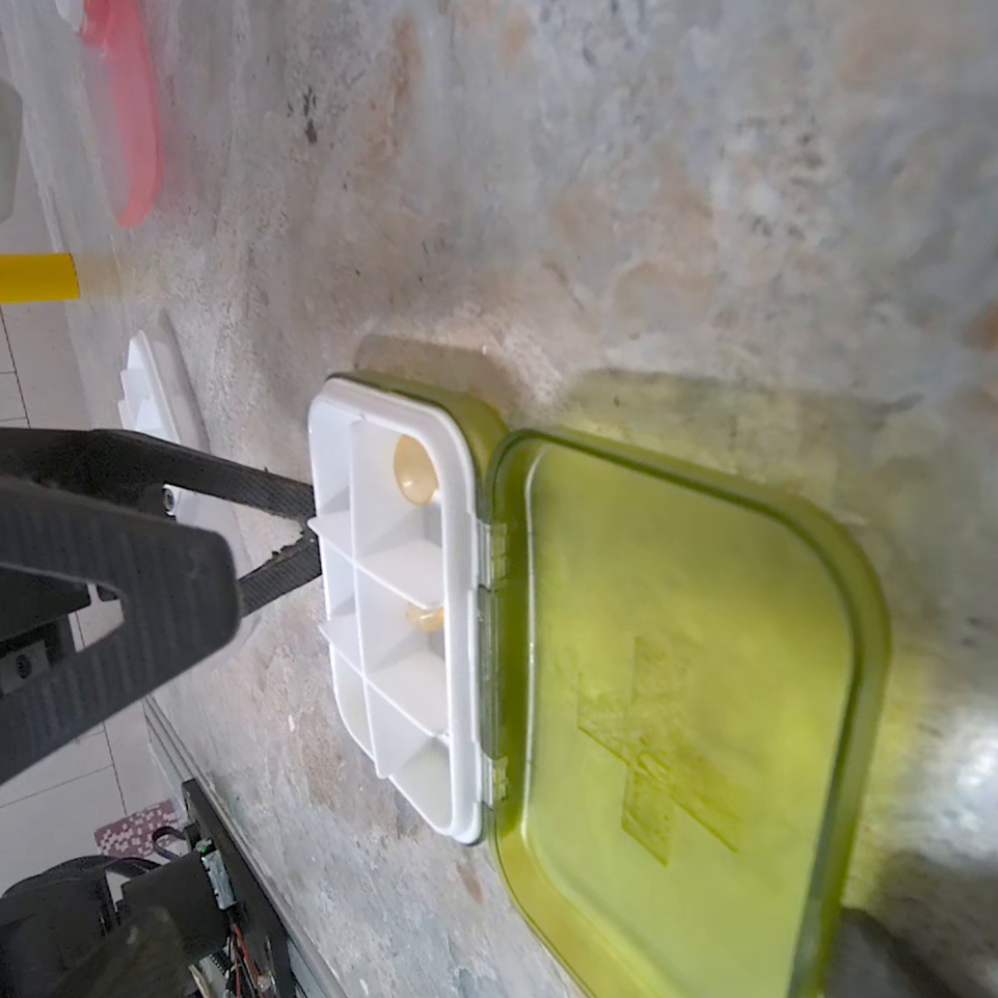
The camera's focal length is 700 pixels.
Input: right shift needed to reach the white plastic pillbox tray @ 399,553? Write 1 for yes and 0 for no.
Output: 0
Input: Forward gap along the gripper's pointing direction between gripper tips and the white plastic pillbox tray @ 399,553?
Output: Approximately 3.2 inches.
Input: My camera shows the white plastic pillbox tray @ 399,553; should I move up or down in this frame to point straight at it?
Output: Up.
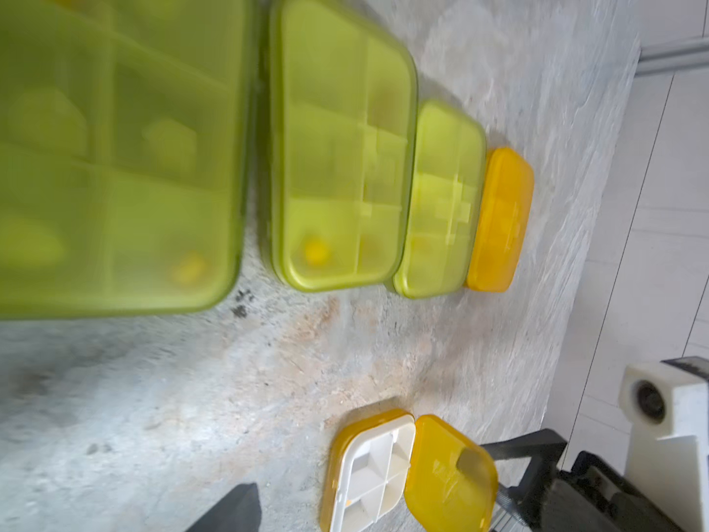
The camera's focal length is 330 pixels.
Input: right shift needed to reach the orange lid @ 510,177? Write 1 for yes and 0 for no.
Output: 1
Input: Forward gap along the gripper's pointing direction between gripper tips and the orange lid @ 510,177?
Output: Approximately 7.0 inches.
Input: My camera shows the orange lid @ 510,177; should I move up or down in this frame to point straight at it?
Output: Up.
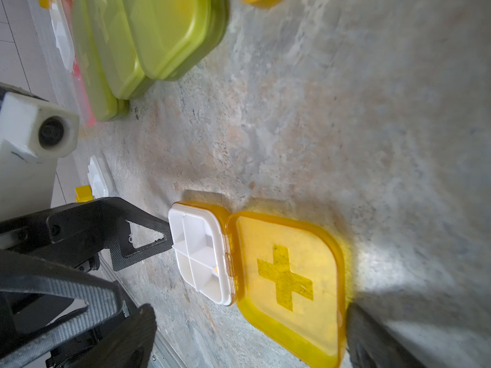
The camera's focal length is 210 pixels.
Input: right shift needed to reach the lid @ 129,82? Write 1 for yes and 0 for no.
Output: 0
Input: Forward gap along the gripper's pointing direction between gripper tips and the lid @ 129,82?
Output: Approximately 4.5 inches.
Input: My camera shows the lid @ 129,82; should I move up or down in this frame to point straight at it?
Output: Up.
